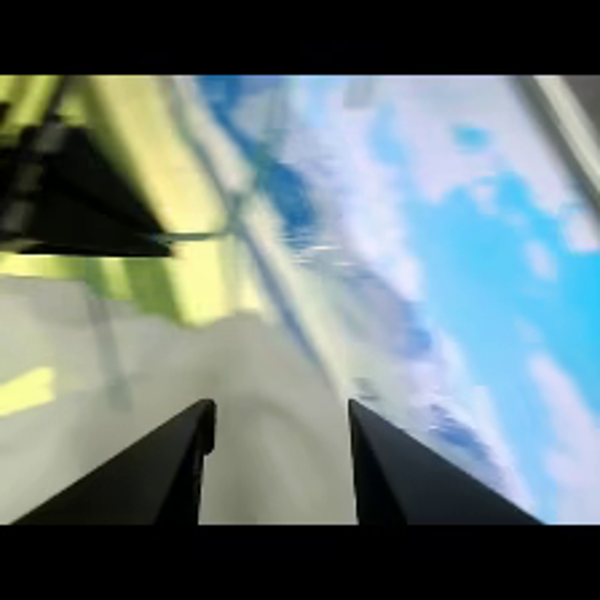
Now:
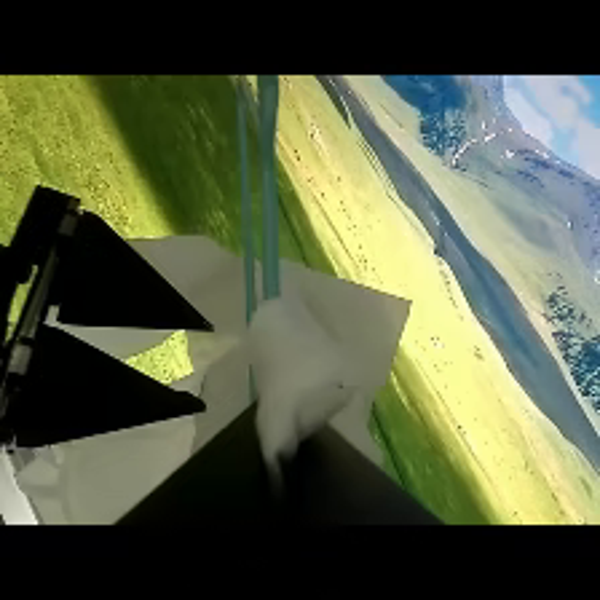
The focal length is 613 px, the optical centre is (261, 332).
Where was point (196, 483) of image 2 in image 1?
on the gripper
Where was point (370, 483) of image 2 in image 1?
on the gripper
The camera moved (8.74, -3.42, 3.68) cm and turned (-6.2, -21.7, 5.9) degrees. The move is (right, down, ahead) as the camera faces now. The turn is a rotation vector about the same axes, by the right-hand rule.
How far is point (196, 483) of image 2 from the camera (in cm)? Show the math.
Same point in image 1: it moves with the camera, so can't triangulate
Depth by eye ≈ 14.1 cm
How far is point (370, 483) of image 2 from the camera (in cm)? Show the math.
Same point in image 1: it moves with the camera, so can't triangulate
Depth by eye ≈ 14.2 cm
